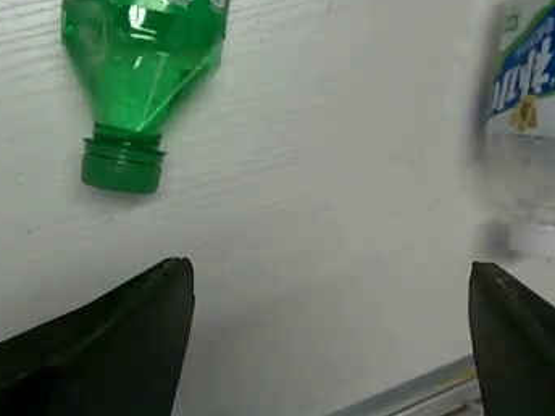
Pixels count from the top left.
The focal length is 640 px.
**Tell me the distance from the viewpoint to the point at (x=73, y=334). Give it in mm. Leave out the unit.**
102

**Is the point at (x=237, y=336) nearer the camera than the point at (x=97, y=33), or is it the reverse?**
point at (x=97, y=33)

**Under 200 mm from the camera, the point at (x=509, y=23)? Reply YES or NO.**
NO

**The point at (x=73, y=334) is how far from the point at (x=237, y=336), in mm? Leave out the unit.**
218

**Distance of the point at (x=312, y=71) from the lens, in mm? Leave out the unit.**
304

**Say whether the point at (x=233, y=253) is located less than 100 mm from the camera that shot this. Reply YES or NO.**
NO

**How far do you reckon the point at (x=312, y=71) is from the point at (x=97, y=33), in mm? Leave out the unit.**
108

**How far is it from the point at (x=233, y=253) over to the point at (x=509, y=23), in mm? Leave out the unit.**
178

